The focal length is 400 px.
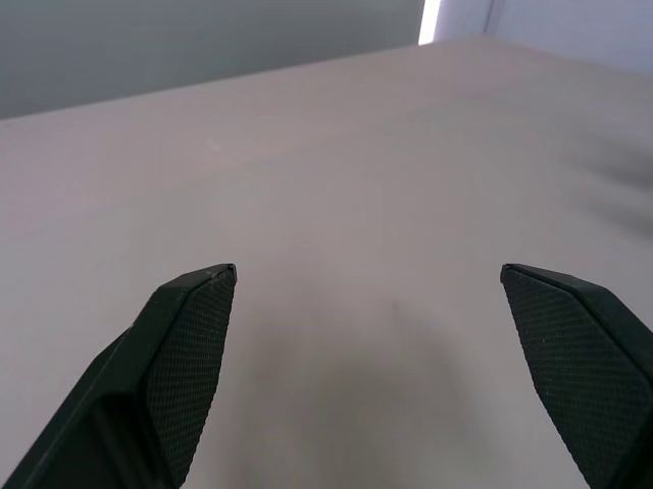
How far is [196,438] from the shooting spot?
7.5cm

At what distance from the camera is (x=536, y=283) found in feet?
0.289

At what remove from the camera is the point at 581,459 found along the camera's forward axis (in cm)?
7.1

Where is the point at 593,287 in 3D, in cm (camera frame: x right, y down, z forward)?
(5.1, 0.8, 7.7)

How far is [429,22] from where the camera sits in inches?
33.61

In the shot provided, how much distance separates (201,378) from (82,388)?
0.074ft

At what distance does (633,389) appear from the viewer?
6.0 centimetres

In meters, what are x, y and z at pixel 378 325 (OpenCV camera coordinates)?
(0.022, 0.035, 0.175)

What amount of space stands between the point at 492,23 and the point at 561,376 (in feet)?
3.072

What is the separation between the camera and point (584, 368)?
0.071 metres

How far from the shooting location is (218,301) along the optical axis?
0.298 feet

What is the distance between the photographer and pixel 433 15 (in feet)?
2.791

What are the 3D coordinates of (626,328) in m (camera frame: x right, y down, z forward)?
(0.050, 0.014, 0.066)

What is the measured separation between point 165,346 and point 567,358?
7.2 cm

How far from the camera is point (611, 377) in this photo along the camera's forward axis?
0.064 meters
